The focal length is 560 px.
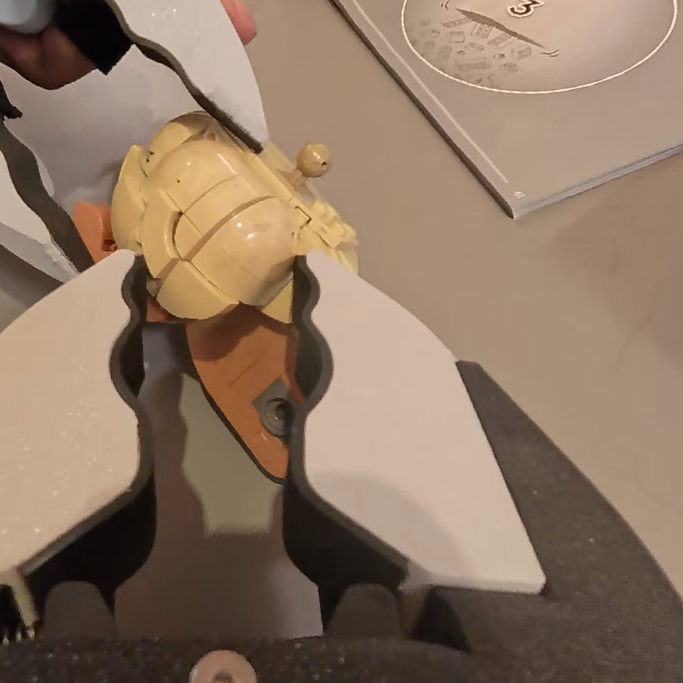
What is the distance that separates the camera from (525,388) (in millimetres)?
190

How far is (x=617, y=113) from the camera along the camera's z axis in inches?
9.20

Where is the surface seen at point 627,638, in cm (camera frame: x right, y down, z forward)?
(2.7, 3.0, 6.8)

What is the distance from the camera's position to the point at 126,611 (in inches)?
6.38

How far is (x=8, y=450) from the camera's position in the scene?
0.07m

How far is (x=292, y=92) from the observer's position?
0.828 ft

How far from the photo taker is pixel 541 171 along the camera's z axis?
22.3 cm

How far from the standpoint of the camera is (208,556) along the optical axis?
169 millimetres

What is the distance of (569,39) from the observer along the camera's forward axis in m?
0.25

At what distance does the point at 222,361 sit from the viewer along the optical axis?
0.17 m
